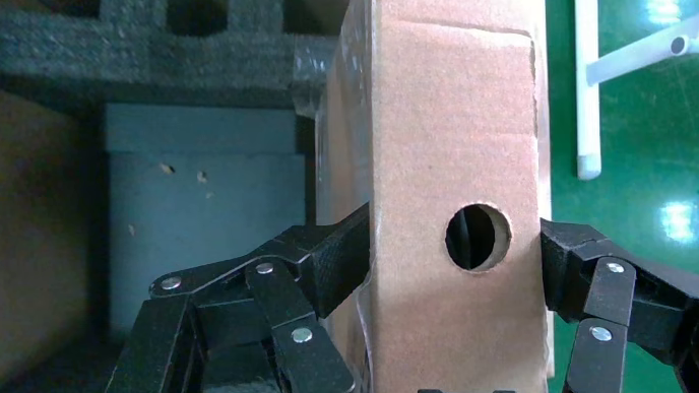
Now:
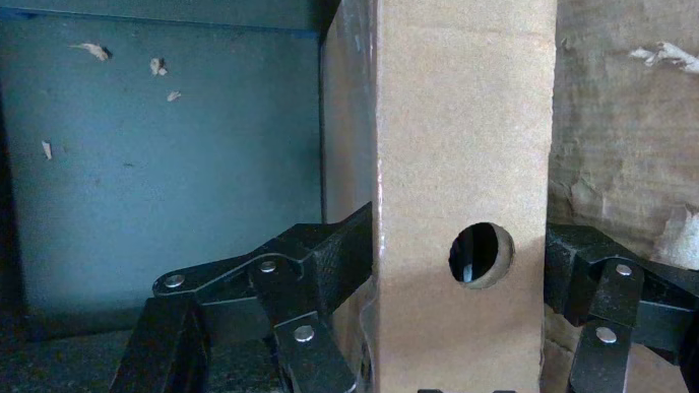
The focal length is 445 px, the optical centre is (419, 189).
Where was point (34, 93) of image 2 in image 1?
[127, 196]
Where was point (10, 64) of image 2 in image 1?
[116, 179]
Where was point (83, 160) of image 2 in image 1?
[152, 237]
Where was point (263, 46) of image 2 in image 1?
[268, 162]
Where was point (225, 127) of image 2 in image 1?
[240, 214]
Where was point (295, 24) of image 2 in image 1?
[287, 150]
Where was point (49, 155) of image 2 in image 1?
[132, 234]
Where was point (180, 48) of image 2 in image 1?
[215, 165]
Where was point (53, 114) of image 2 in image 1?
[137, 208]
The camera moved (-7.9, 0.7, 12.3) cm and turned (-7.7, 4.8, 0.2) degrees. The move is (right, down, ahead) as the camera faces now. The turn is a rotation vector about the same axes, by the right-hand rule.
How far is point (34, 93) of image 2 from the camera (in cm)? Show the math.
In image 1: (127, 196)
Lens distortion: small
With the camera's turn undone = (127, 196) rotated by (7.7, -4.8, -0.2) degrees = (68, 136)
Shift in y = 136 - 93 = 43 px
Pixels from centre = 136 - 189 = -53 px
Depth = (focal length × move down - pixels from centre × move ahead) / shift = (445 × 0.7 - (-53) × 12.3) / 43 = (311.5 - (-651.9)) / 43 = 963.4 / 43 = 22.4 cm
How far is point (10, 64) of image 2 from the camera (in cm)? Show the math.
In image 1: (116, 179)
Lens distortion: small
With the camera's turn undone = (116, 179) rotated by (7.7, -4.8, -0.2) degrees = (53, 117)
Shift in y = 117 - 64 = 53 px
Pixels from centre = 117 - 189 = -72 px
Depth = (focal length × move down - pixels from centre × move ahead) / shift = (445 × 0.7 - (-72) × 12.3) / 53 = (311.5 - (-885.6)) / 53 = 1197.1 / 53 = 22.6 cm
